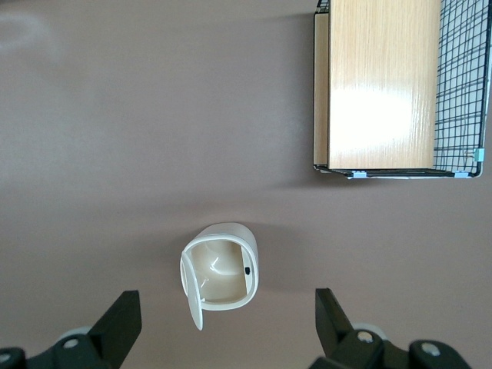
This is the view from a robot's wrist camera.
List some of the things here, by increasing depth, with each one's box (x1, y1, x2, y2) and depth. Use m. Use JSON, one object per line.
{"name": "black wire basket", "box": [317, 0, 492, 178], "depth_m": 0.379}
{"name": "light wooden box", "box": [314, 0, 490, 177], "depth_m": 0.441}
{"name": "white plastic trash bin", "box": [180, 223, 258, 330], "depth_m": 0.641}

